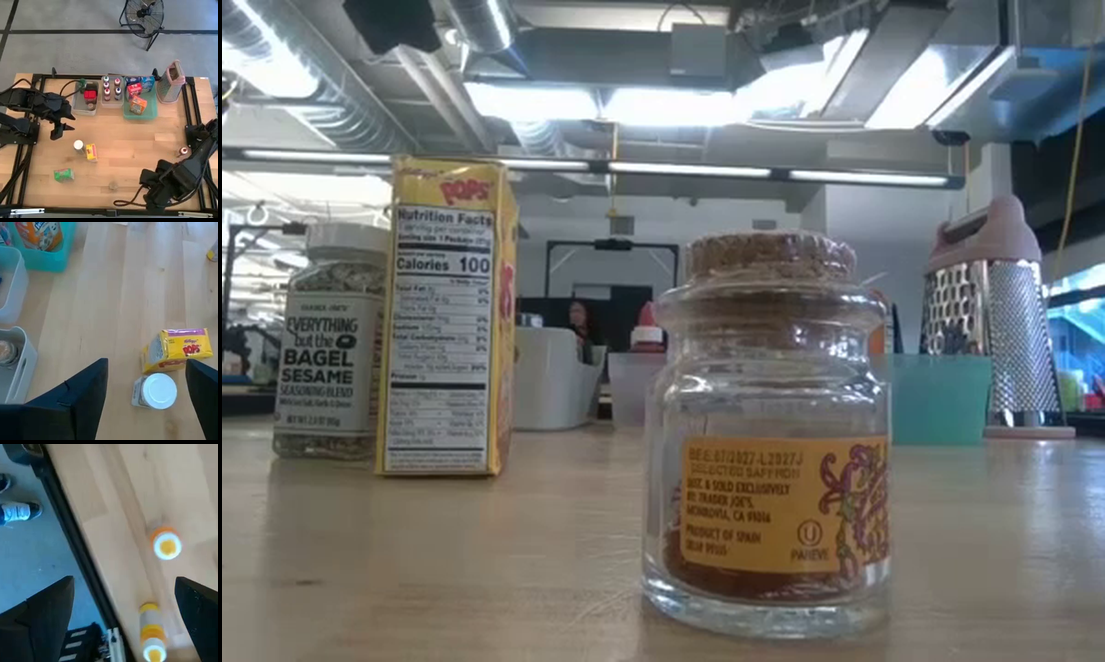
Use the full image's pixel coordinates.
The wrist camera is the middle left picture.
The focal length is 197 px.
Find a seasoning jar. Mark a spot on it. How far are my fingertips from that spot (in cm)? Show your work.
Where the fingertips would meet: pixel (146, 367), depth ≈ 11.0 cm
Seasoning jar: pixel (156, 392), depth ≈ 24.8 cm
Ahead = object depth - fingertip depth = 24.8 - 11.0 = 13.8 cm
Right of the fingertips ≈ 2.5 cm
Down from the fingertips ≈ 5.7 cm
Total distance = √(ahead² + right² + down²) = √(13.8² + 2.5² + 5.7²) = 15.1 cm
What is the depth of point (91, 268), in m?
0.426
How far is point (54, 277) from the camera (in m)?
0.406
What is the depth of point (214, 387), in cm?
7.6
